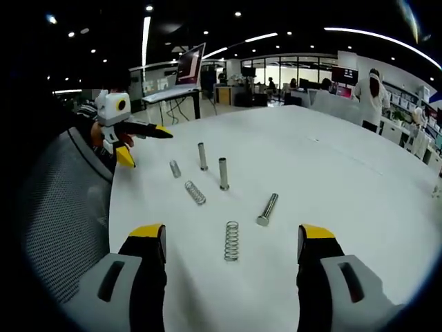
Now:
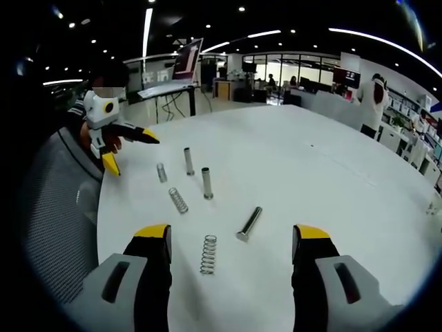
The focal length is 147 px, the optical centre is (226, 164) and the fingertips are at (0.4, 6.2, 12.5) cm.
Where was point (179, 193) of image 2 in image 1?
[196, 185]
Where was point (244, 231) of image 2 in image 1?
[264, 215]
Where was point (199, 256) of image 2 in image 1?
[222, 243]
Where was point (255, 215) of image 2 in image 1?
[272, 201]
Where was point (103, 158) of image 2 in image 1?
[118, 151]
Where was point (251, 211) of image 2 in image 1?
[268, 197]
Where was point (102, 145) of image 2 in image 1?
[115, 140]
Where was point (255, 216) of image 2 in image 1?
[272, 202]
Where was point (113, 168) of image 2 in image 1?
[128, 160]
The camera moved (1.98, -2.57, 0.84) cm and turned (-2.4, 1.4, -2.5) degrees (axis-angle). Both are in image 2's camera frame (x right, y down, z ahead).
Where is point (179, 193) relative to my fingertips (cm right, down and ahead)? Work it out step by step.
Same point in image 1: (196, 185)
Lens distortion: small
With the camera's turn undone = (196, 185) rotated by (2.4, -1.4, 2.5) degrees = (192, 177)
Parallax in y = 177 − 193 = -16 px
Pixels from centre = 177 − 164 = 13 px
Depth = (focal length × move down − pixels from centre × move ahead) ÷ parallax = (147 × (-2.57) − 13 × 0.84) ÷ (-16) = (-377.79 − 10.92) ÷ (-16) = -388.71 ÷ (-16) = 24.3 cm
Right of the camera ≈ -8.1 cm
Down from the camera ≈ 5.0 cm
Offset = (right, down, depth) − fingertips = (-8.1, 5.0, 24.3) − (0.4, 6.2, 12.5) = (-8.5, -1.2, 11.8) cm
If I closed now, would that point be between the fingertips? no
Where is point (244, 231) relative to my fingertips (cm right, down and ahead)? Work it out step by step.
Same point in image 1: (264, 215)
Lens distortion: too large to triangulate
Depth by eye ≈ 18.3 cm
Right of the camera ≈ 2.4 cm
Down from the camera ≈ 9.0 cm
Offset = (right, down, depth) − fingertips = (2.4, 9.0, 18.3) − (0.4, 6.2, 12.5) = (2.0, 2.8, 5.8) cm
If I closed now, would that point be between the fingertips? no
